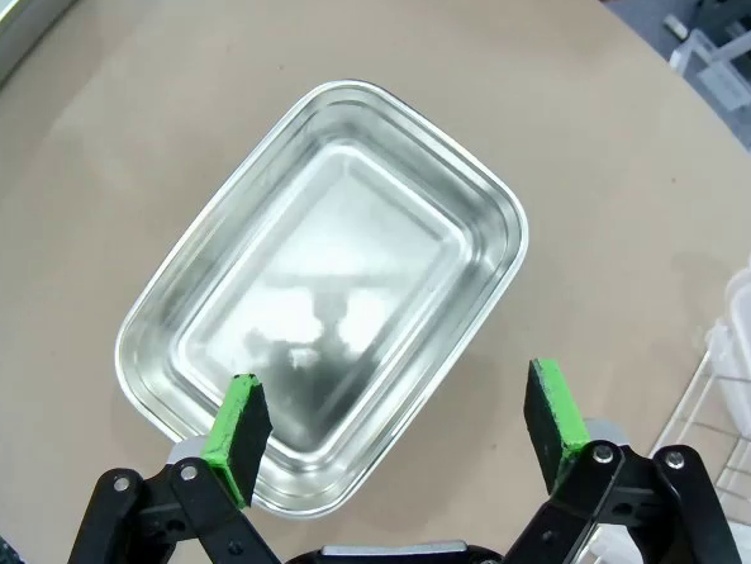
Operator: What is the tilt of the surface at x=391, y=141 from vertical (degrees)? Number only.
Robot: 2
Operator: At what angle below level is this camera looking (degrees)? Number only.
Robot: 83
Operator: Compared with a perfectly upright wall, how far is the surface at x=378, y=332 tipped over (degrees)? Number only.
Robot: 89
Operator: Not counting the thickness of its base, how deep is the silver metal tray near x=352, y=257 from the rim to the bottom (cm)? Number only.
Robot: 5.3
